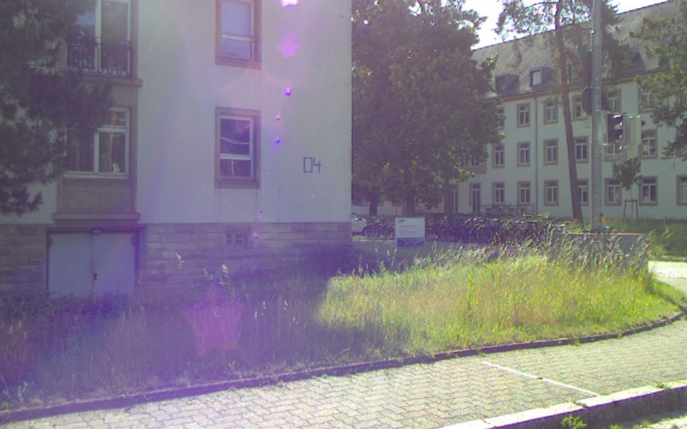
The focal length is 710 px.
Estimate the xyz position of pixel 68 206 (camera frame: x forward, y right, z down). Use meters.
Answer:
(17.61, -7.11, -0.19)

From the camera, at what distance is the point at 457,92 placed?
35400mm

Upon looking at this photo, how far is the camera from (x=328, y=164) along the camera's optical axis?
22.7m

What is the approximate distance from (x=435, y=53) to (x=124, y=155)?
66.1 ft

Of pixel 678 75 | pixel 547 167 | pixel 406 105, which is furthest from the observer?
pixel 547 167

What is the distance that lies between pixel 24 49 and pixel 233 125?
15.2 metres

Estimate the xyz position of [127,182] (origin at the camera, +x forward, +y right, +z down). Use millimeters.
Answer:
(18573, -5839, -813)

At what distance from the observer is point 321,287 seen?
10.1 meters

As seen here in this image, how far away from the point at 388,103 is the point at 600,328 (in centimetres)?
2763

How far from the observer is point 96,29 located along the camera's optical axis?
1815 centimetres

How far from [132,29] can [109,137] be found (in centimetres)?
358

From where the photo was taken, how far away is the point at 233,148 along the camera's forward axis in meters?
24.0

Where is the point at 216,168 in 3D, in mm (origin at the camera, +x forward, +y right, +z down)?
(20372, -3747, -1289)

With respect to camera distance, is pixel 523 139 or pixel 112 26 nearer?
pixel 112 26

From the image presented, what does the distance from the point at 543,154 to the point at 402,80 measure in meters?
35.2

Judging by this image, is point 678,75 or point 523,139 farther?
point 523,139

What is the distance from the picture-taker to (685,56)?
27.1 meters

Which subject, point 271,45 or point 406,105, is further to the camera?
point 406,105

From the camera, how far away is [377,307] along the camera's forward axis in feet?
26.3

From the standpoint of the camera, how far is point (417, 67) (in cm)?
3409

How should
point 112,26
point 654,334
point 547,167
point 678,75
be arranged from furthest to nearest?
point 547,167 > point 678,75 > point 112,26 > point 654,334

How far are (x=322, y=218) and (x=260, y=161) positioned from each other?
2812 mm

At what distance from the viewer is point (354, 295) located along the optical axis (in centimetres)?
973
